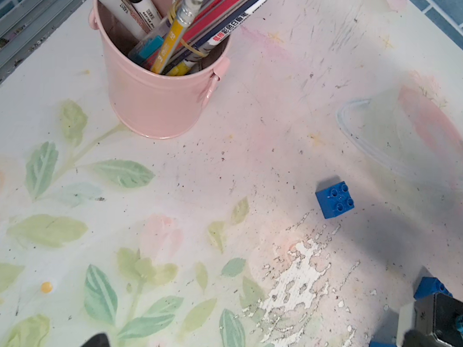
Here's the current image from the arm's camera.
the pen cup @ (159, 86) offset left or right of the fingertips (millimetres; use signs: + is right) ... -68
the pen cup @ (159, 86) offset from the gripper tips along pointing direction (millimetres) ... 147
